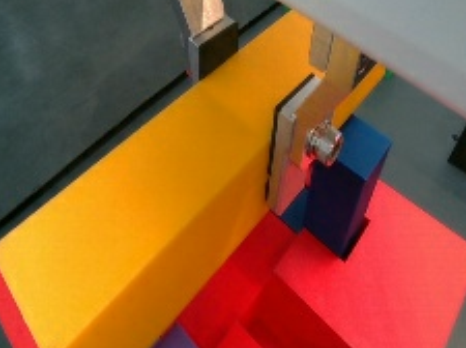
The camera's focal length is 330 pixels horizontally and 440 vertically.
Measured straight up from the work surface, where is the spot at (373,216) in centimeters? ~5 cm.
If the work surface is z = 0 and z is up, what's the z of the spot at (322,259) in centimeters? ~5 cm.
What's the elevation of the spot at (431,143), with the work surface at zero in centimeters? ~0 cm.
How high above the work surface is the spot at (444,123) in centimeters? ~0 cm.
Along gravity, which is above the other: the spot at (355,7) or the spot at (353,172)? The spot at (355,7).
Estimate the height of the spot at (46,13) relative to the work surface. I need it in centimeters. ~8 cm.
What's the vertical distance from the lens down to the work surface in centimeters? ~23 cm.
